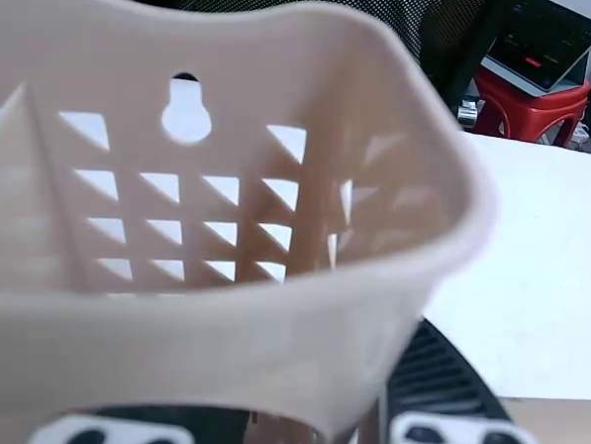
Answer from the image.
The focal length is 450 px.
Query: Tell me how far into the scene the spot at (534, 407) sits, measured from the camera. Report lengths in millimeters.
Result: 200
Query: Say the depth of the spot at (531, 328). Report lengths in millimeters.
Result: 235
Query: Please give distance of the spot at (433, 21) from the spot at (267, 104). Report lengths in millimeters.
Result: 538
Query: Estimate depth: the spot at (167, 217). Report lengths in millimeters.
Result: 168
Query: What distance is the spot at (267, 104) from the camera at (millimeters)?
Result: 141
